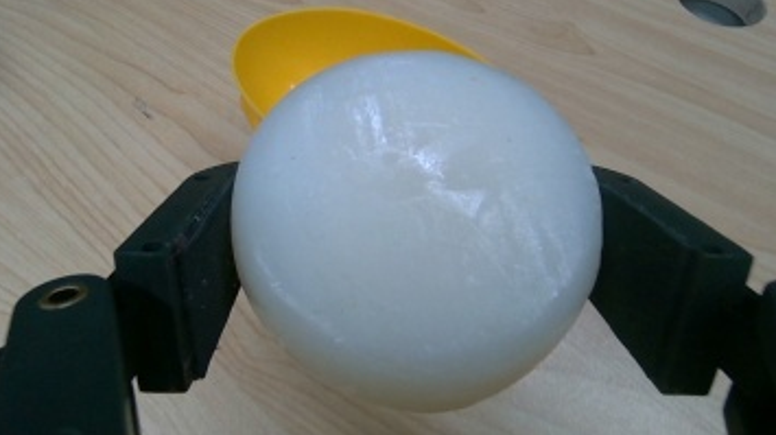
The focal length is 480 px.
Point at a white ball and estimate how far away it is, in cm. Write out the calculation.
Location: (416, 208)
Opposite edges: (287, 96), (546, 354)
Span in the image = sqrt((546 - 287)**2 + (354 - 96)**2) = 366 px
True span ~ 6.0 cm
Distance from the camera = focal length * true span / span in the image = 480 * 6.0 / 366 = 7.9 cm
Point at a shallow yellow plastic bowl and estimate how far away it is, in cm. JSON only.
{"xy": [300, 40], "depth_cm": 20.9}
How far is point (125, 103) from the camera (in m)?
0.25
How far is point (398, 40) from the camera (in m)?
0.21
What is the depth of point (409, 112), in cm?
8.0
